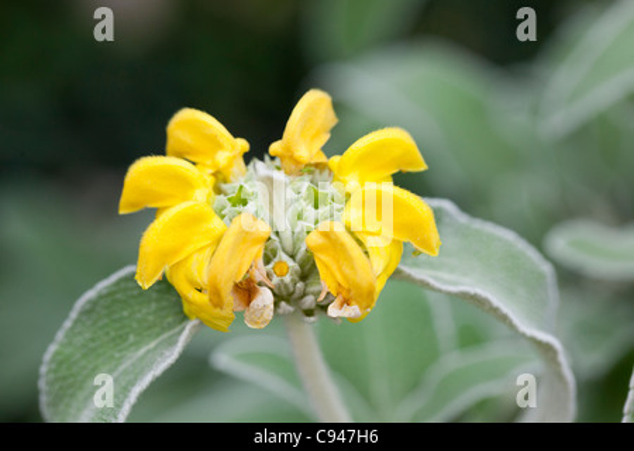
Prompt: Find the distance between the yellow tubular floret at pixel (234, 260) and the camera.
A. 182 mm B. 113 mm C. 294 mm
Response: A

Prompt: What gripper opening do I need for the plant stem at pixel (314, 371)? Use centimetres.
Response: 0.5 cm.

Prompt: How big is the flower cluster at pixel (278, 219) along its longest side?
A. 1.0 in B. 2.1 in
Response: B

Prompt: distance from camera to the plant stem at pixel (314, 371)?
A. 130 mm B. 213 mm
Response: B

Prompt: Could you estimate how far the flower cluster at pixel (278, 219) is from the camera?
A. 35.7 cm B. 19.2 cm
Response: B

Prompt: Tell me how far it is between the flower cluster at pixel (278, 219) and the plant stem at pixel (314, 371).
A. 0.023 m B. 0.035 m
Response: B

